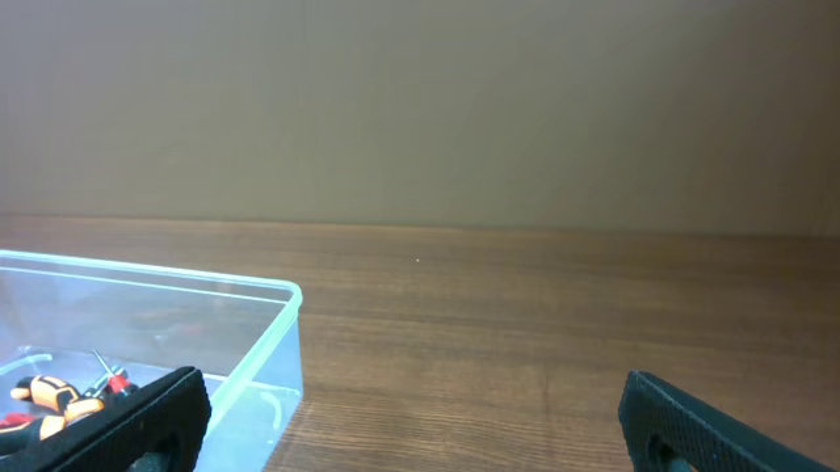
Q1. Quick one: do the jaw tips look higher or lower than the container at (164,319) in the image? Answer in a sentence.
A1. In the image, the jaw tips appear lower than the container at (164,319).

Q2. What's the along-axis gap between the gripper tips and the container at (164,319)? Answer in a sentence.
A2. The along-axis distance from the fingertips to the container at (164,319) works out to 23.2 centimeters.

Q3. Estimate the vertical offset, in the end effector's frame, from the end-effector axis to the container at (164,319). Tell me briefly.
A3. You'd move 15.0 centimeters down.

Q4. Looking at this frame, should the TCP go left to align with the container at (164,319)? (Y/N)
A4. Y

